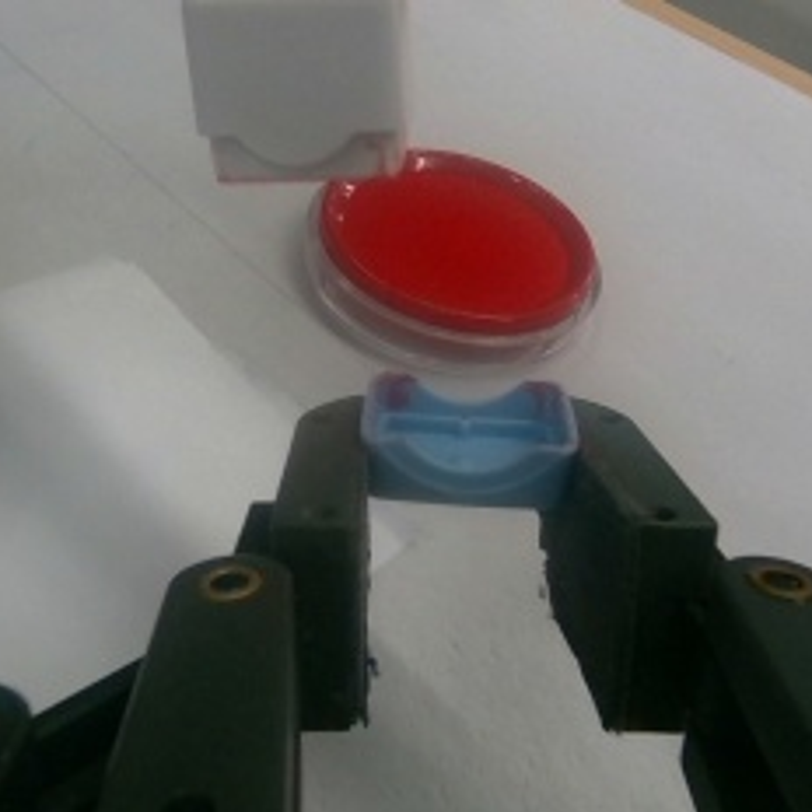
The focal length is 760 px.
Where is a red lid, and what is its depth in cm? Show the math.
Location: (456, 243)
Edge pixels: (319, 215), (594, 270)
Size in pixels = √((594 − 319)² + (270 − 215)²) = 280 px
Real size ≈ 7.4 cm
Distance = focal length × real size ÷ size in pixels = 760 × 7.4 ÷ 280 = 20.1 cm
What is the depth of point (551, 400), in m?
0.083
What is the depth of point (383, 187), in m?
0.210
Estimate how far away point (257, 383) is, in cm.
17.3
